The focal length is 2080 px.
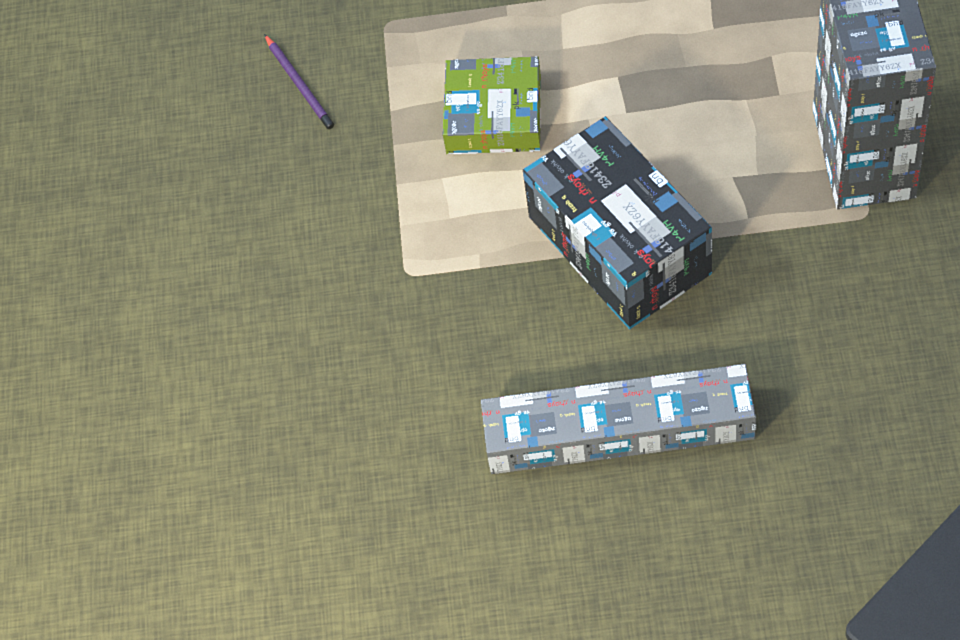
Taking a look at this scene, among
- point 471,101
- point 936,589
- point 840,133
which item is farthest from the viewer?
point 471,101

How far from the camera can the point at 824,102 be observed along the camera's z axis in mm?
1587

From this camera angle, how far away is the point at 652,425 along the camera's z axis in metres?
1.49

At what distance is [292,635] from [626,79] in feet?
1.75

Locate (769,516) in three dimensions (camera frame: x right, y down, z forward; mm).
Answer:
(206, 140, 1481)

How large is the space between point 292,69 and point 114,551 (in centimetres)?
43.9

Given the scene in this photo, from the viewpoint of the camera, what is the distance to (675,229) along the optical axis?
5.018ft

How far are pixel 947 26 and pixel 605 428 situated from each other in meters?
0.47

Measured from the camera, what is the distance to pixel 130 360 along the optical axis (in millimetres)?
1596

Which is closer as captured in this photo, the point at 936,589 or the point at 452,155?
the point at 936,589

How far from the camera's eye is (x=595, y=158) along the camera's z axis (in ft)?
5.14

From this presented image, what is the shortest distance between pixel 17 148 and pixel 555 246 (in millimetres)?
457

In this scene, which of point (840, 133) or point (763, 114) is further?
point (763, 114)

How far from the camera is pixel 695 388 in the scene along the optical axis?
1.50 meters

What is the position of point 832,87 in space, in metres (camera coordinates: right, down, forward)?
(0.260, -0.172, 1.539)

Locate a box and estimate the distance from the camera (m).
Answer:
(618,222), 1.537 m

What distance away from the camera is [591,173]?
61.47 inches

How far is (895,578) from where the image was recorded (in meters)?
1.44
